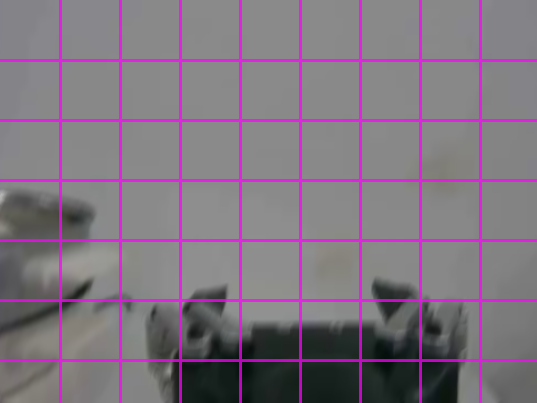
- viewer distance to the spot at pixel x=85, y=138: 679 mm
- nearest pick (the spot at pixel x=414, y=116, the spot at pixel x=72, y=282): The spot at pixel x=72, y=282
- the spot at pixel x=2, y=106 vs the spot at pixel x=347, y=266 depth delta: 102 mm
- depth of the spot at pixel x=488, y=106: 549 mm
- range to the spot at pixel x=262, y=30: 594 mm
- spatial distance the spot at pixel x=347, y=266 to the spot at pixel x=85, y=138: 532 mm
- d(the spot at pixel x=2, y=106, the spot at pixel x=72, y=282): 602 mm
